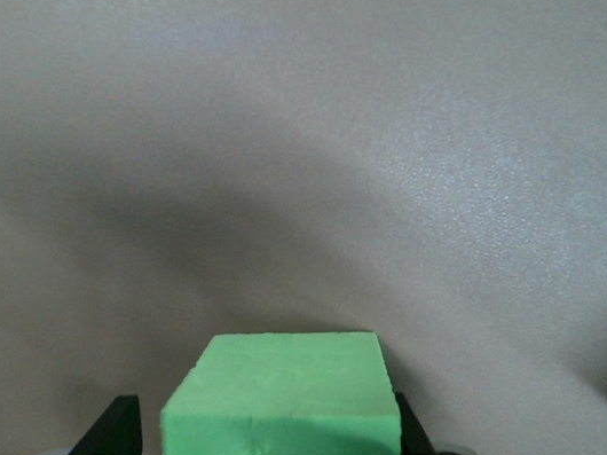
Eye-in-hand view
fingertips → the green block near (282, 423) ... 0.07 meters
